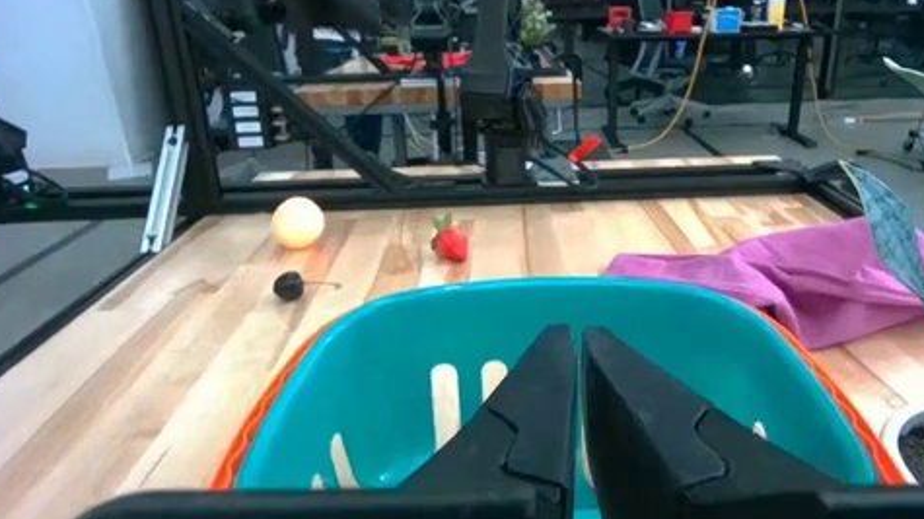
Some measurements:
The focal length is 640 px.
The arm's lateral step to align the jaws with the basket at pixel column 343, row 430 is 10 centimetres to the left.
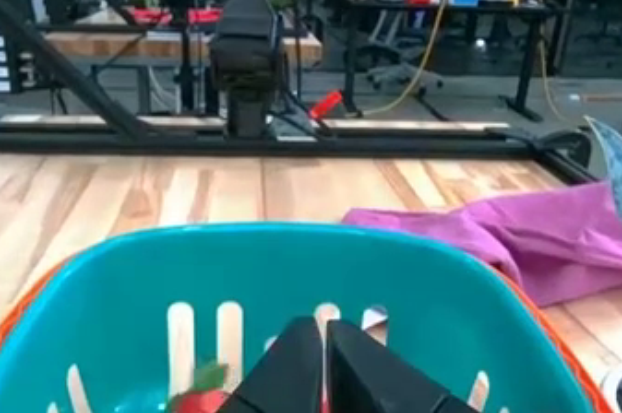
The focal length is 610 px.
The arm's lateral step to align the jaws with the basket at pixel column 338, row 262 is 2 centimetres to the right.
